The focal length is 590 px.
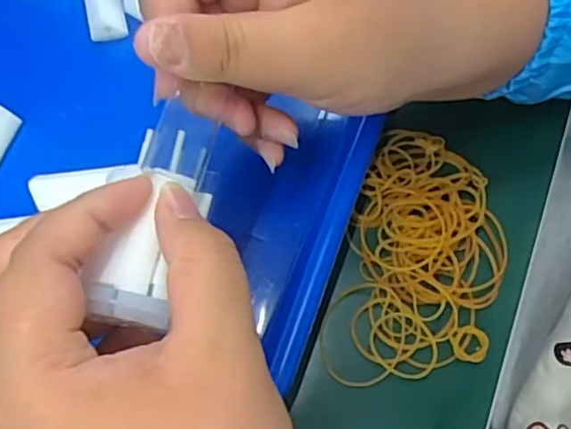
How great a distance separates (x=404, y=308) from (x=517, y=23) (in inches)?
5.41

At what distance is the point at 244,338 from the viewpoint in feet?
0.594

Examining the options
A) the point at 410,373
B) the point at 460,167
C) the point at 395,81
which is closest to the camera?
the point at 395,81

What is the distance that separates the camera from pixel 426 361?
0.280 metres

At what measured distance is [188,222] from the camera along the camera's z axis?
0.649 feet

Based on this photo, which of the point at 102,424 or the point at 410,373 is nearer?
the point at 102,424

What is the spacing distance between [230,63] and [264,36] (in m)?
0.015

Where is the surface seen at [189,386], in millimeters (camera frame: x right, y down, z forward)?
(-27, 49, 168)

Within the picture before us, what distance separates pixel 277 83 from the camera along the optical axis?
0.221m

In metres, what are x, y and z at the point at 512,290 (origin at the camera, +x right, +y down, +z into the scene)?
(0.117, 0.039, 0.294)

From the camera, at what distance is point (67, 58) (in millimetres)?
349

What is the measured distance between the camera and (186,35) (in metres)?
0.210

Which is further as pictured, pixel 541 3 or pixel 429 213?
pixel 429 213

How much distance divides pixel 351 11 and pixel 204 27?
52 mm

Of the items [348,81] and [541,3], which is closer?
[348,81]

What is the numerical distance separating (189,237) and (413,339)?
142mm

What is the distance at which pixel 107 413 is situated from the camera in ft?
0.521

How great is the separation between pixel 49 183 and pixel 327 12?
0.171 meters

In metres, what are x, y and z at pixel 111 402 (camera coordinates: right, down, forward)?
(-0.047, 0.051, 0.160)

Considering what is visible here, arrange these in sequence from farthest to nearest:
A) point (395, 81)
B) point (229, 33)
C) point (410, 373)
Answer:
point (410, 373) → point (395, 81) → point (229, 33)

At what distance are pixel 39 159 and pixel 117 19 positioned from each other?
9.0cm

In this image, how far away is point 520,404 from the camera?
0.328 meters

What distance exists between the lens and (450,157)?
0.319m
